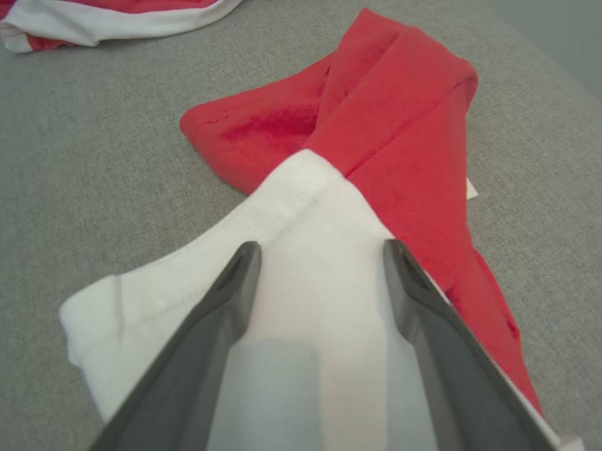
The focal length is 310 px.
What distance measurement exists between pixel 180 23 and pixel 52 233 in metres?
0.165

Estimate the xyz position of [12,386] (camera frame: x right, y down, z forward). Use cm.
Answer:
(-12.7, 7.1, 13.5)

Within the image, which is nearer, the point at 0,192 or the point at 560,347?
the point at 560,347

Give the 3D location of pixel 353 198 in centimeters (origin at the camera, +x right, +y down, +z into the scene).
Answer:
(1.9, -1.0, 11.1)

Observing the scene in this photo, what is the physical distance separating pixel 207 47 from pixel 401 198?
0.185m

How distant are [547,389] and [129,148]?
0.239 metres

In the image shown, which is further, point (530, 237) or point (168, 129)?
point (168, 129)

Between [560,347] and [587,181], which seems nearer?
[560,347]

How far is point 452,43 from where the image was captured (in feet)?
0.758

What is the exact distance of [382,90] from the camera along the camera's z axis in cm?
12.1

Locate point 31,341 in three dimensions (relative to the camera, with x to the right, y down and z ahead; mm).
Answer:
(-122, 53, 141)

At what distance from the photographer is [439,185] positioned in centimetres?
11.5

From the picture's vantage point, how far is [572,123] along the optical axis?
0.204 meters

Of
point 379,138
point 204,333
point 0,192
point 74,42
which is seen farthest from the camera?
point 74,42

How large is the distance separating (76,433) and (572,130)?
1.055ft

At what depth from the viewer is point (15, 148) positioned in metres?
0.186

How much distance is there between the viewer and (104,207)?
0.541 ft

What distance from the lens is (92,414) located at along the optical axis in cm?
12.7

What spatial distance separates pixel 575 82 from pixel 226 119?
271mm

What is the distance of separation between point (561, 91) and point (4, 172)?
375mm

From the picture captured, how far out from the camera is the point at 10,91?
0.205 meters

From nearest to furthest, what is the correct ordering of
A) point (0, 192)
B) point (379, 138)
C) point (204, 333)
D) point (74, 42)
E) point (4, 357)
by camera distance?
point (204, 333)
point (379, 138)
point (4, 357)
point (0, 192)
point (74, 42)

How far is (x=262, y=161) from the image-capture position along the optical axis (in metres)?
0.152
